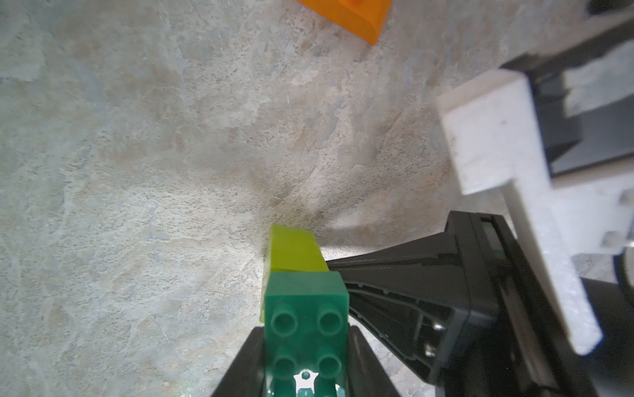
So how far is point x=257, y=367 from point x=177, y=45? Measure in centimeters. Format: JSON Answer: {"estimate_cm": 15.0}
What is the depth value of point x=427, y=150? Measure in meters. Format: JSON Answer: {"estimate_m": 0.158}
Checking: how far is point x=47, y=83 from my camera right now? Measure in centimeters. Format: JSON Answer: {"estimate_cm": 11.6}
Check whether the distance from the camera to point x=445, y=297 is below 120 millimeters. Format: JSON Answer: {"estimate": true}
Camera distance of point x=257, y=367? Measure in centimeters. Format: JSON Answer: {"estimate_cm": 6.7}
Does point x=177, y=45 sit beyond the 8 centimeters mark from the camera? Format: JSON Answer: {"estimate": true}
